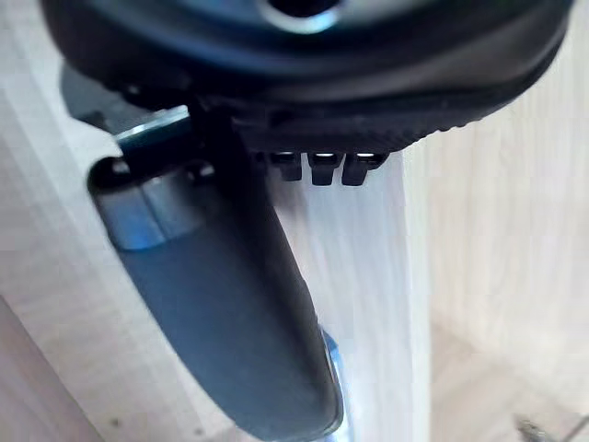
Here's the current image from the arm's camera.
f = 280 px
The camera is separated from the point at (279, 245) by 6 cm.
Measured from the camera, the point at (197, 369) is 7 cm away.
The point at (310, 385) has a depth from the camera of 7 cm.
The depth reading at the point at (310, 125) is 7 cm.
